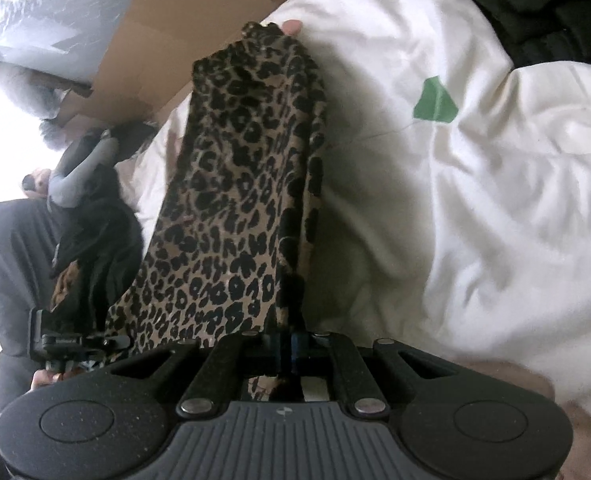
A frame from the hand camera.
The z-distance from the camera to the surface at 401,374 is 6.7 centimeters.
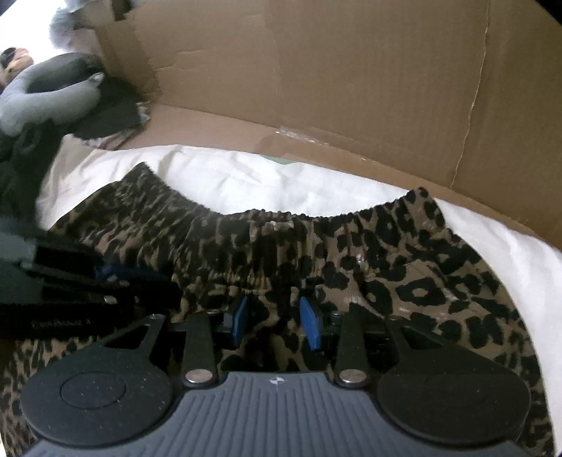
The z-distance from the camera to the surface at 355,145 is 25.9 centimeters.
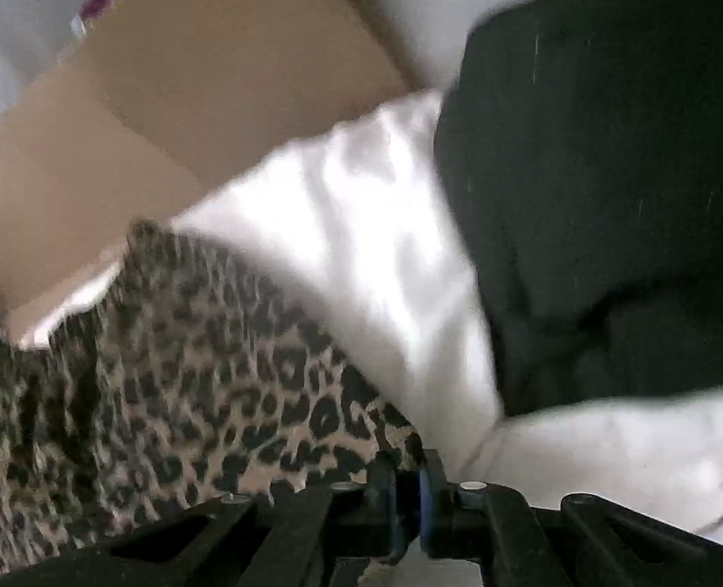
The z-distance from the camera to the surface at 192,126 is 43.2 centimeters.
